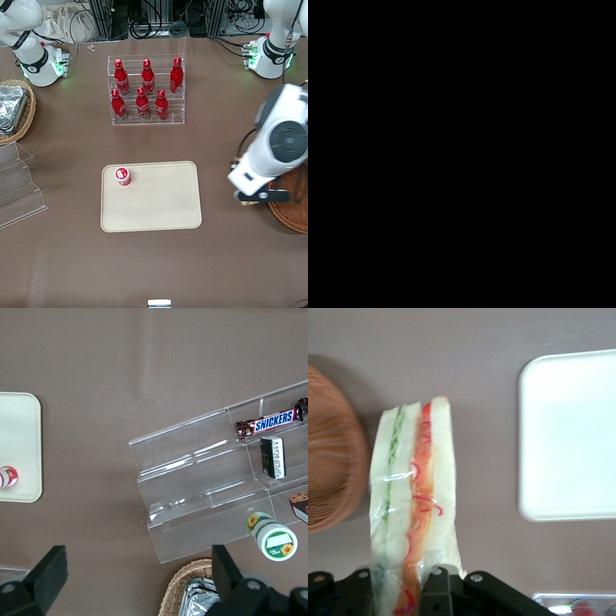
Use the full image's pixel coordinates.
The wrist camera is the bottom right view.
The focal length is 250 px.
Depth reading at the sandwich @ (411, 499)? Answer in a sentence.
It's about 0.149 m away.
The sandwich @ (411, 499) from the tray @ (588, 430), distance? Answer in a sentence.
That's roughly 0.340 m.
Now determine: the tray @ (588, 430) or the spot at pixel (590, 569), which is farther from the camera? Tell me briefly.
Farther: the spot at pixel (590, 569)
